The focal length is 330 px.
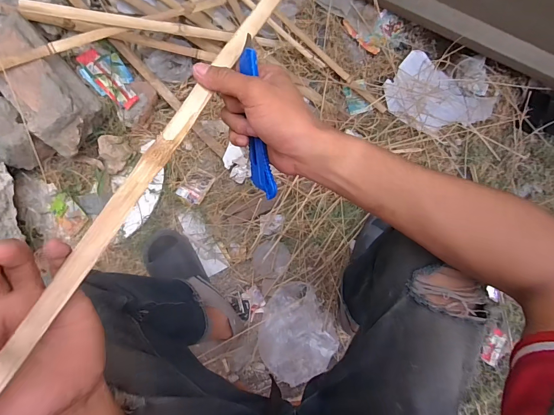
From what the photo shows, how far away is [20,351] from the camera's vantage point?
0.734ft

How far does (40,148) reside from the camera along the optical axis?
2.596 ft

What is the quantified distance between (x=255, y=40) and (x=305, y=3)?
0.193 meters

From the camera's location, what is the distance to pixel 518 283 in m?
0.289

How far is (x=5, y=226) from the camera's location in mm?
736

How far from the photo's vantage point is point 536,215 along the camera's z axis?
287 millimetres

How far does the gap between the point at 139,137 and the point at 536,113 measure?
107.6 cm

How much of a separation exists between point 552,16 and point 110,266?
1344mm

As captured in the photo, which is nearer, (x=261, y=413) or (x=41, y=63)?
(x=261, y=413)

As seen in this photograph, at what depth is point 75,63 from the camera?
877 mm

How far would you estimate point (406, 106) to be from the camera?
885mm

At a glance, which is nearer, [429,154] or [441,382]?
[441,382]

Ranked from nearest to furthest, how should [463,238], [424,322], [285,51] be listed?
[463,238], [424,322], [285,51]

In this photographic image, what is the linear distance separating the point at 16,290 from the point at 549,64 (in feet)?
3.865

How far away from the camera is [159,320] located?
1.608 ft

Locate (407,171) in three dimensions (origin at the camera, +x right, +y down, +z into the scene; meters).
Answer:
(0.115, -0.032, 0.293)

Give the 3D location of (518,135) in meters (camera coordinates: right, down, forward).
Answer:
(0.642, -0.193, 0.887)

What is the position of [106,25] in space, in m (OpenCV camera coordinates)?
(-0.430, -0.460, 0.842)

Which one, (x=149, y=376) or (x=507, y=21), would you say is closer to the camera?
(x=149, y=376)

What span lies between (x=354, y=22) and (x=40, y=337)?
40.10 inches

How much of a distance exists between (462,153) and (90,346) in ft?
2.979

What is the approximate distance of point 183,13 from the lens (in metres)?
0.887

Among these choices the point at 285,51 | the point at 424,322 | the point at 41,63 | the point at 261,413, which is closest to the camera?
the point at 424,322
